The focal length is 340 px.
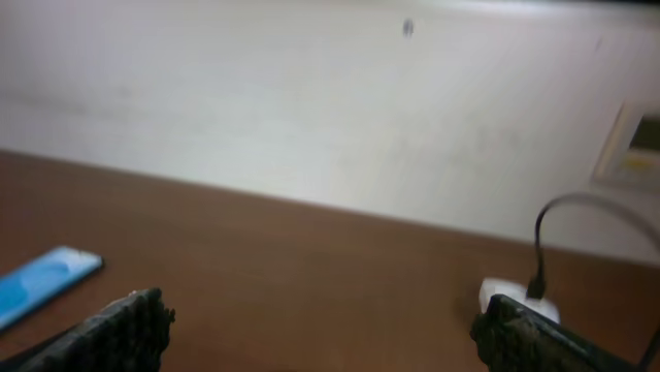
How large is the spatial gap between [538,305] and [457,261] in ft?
0.579

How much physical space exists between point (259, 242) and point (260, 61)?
318mm

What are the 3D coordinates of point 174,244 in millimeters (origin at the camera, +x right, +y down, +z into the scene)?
(-229, 89, 502)

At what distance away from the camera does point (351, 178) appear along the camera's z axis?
0.642 m

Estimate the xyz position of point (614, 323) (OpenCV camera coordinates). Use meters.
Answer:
(0.376, 0.182, 0.434)

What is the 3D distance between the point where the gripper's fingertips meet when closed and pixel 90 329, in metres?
0.056

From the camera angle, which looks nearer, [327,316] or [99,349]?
[99,349]

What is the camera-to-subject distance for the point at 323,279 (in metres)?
0.461

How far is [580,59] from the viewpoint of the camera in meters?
0.506

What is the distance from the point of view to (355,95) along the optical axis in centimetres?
58.7

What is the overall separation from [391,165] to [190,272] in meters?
0.380

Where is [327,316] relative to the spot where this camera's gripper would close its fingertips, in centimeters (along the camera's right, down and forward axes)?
(0.1, 12.1, 30.1)

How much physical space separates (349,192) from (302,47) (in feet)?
0.909

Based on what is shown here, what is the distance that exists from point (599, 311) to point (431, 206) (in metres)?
0.284

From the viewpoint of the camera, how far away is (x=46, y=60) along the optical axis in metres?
0.675

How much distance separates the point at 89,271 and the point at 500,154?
2.106ft

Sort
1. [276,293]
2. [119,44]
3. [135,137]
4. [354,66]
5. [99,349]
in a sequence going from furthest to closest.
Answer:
1. [135,137]
2. [119,44]
3. [354,66]
4. [276,293]
5. [99,349]

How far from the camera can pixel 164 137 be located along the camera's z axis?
0.686 meters

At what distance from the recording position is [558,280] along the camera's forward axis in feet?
1.688

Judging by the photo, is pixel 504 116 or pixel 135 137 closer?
pixel 504 116

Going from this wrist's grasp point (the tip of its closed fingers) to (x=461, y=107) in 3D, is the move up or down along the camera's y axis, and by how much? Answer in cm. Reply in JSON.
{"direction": "up", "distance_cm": 16.4}

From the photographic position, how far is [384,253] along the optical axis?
0.535 metres

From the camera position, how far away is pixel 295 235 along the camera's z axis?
1.843 ft

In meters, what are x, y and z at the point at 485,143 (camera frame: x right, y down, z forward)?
(0.273, -0.072, 0.575)

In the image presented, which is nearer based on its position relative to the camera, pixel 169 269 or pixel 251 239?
pixel 169 269

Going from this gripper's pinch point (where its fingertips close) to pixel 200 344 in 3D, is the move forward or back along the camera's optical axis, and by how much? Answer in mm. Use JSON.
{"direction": "forward", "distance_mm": 247}

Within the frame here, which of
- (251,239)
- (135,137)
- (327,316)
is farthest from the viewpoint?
(135,137)
